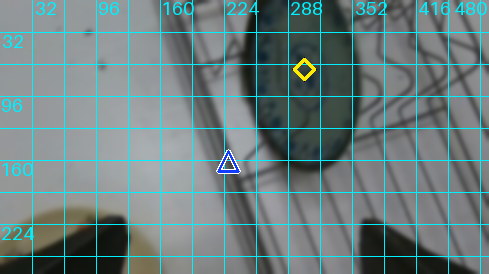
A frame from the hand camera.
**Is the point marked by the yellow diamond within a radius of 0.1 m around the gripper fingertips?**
No

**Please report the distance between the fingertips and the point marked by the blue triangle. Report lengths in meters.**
0.246 m

